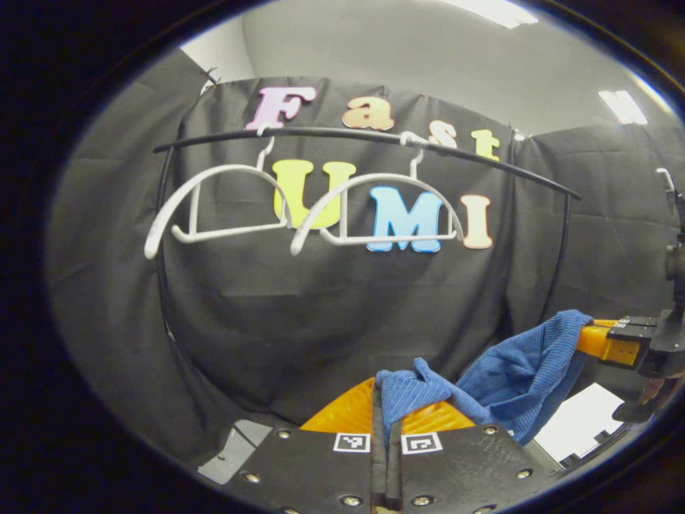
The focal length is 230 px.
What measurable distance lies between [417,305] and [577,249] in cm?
90.0

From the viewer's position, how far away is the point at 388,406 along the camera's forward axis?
86 mm

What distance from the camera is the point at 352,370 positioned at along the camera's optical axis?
0.935 m

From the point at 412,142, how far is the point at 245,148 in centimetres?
84.6

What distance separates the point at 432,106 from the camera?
95.8cm

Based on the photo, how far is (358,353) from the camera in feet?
3.060

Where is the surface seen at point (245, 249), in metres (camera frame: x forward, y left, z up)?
(0.834, 0.379, 0.034)

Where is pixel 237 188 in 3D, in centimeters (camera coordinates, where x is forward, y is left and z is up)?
(84.2, 44.6, 31.9)

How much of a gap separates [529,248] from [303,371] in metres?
1.334

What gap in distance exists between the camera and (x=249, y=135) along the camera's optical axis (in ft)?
0.990

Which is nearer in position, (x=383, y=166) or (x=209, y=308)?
(x=209, y=308)

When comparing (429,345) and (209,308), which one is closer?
(209,308)

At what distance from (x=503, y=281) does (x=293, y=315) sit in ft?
3.676

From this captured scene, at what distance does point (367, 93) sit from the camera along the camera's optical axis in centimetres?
89.6

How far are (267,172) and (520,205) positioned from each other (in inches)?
52.83

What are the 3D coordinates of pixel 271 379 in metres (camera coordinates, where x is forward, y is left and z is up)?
(0.917, 0.372, -0.653)

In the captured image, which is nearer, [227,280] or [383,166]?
[227,280]

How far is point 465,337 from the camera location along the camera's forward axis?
104.6 cm

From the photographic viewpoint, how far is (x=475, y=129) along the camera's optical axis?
1.029 m

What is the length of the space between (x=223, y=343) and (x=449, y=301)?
3.595ft

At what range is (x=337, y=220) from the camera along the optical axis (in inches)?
37.56
